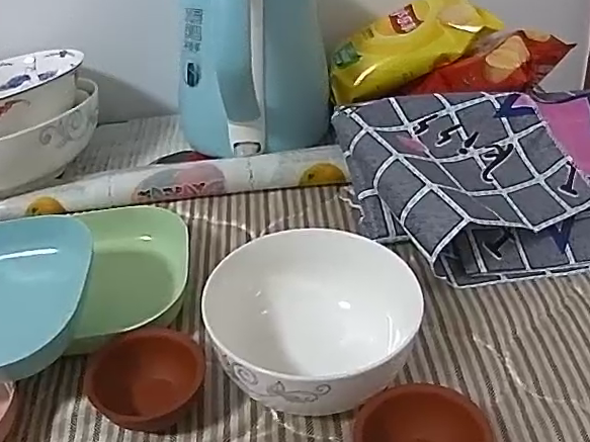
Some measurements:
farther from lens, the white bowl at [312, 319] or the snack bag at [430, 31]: the snack bag
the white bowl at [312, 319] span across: 0.119 meters
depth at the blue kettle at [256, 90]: 0.503 meters
